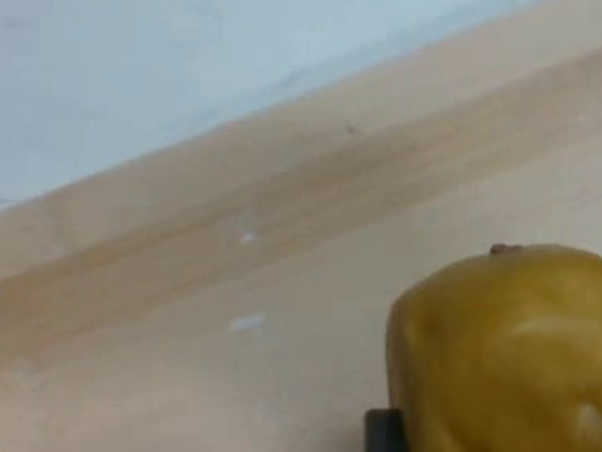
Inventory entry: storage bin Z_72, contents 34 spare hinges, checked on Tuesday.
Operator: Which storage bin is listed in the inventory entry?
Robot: The entry lists storage bin Z_72.
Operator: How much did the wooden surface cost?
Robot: The photo can't tell me that
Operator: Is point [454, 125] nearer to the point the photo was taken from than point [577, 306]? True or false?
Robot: false
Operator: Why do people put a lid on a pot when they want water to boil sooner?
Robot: A lid traps heat and steam, so the water warms up faster.
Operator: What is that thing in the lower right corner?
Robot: A rounded yellow-brown object, perhaps a potato
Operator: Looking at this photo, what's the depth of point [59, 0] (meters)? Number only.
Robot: 0.322
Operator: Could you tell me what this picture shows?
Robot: A blurry close-up shows a rounded yellow-brown object, possibly a potato or fruit, at the lower right of a pale wooden surface, with a whitish area at the upper left.
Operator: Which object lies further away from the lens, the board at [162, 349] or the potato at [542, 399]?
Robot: board
